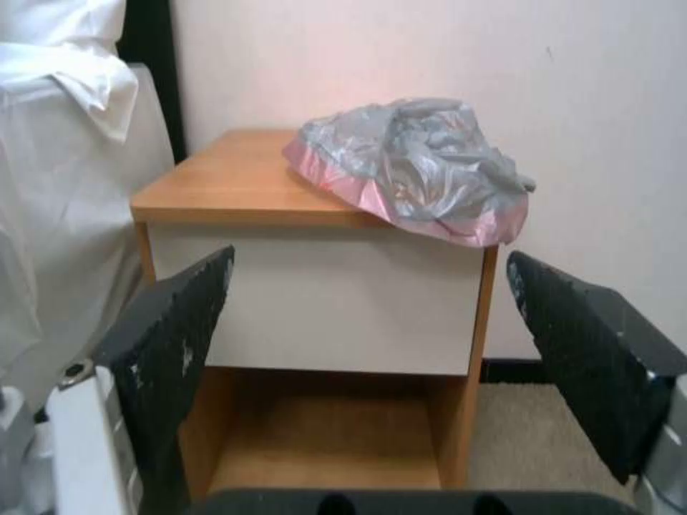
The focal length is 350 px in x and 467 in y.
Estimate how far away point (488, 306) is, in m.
0.386
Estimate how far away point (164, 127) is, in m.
0.591
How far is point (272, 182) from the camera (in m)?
0.406
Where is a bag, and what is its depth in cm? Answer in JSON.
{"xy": [415, 169], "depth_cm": 32.5}
